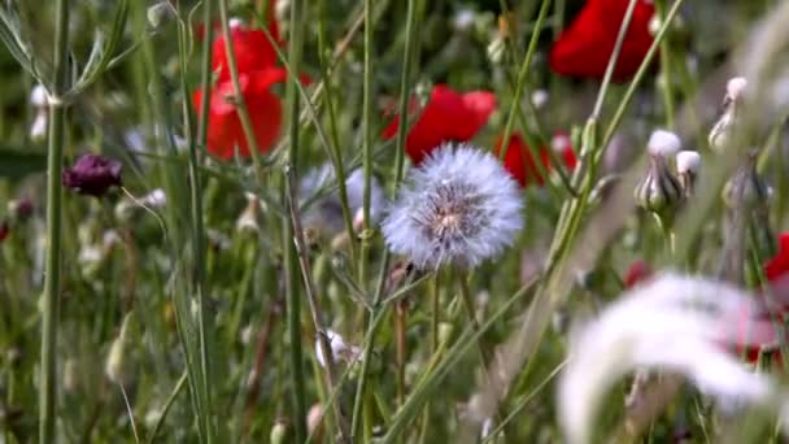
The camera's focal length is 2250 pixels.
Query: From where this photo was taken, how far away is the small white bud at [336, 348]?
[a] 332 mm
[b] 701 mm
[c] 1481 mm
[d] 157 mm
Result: [b] 701 mm
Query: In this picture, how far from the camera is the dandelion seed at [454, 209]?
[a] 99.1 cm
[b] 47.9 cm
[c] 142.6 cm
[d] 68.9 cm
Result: [d] 68.9 cm
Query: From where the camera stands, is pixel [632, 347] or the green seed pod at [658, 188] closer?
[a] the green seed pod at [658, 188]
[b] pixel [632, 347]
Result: [b] pixel [632, 347]
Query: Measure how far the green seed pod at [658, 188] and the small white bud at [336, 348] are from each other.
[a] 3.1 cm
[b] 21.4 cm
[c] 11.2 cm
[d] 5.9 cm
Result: [c] 11.2 cm
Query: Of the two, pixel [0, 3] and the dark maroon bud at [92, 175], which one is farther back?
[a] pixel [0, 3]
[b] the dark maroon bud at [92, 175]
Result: [b] the dark maroon bud at [92, 175]
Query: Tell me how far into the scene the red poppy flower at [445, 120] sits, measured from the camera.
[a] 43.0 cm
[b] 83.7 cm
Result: [b] 83.7 cm
